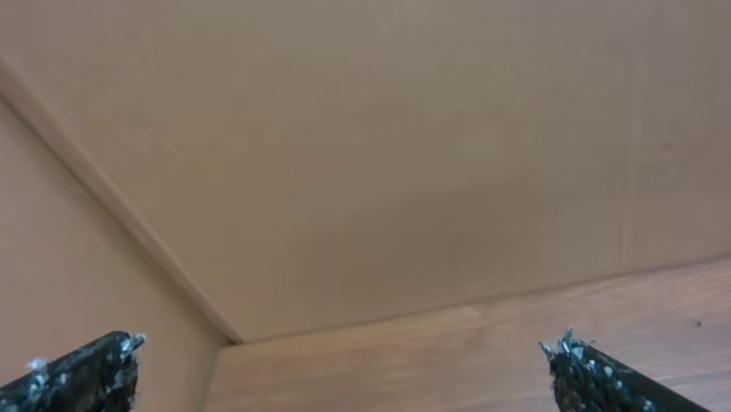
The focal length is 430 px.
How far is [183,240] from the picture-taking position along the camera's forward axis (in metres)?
0.660

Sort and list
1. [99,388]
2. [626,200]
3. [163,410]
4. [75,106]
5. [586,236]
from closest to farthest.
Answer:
[99,388] → [75,106] → [626,200] → [586,236] → [163,410]

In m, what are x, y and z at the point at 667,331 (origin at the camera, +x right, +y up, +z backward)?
(0.417, -0.173, -0.603)

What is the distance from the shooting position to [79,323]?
0.587m

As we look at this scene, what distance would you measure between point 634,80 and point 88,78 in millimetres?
613

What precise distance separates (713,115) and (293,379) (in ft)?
2.312

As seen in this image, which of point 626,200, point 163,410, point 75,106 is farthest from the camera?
point 163,410

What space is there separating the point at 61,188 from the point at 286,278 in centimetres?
35.2

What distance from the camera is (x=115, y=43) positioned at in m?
0.458

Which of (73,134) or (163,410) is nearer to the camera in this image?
(73,134)

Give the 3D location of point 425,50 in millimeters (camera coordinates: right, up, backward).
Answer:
(63, 164, -456)

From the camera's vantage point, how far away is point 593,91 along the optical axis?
1.588 ft

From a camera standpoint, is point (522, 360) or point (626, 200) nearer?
point (626, 200)

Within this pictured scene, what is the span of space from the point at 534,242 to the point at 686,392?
0.254m

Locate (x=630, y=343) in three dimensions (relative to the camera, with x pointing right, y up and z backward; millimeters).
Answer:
(369, -191, -608)

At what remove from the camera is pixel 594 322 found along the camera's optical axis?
64.5 centimetres

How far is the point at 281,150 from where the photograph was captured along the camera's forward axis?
0.543 meters

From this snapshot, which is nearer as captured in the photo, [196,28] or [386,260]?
[196,28]

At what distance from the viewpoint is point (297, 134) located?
0.528 metres

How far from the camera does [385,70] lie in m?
0.471

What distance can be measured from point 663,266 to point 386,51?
54.5 centimetres

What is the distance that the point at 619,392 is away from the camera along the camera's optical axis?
7.5 centimetres

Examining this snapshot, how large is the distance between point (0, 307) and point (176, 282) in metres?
0.256
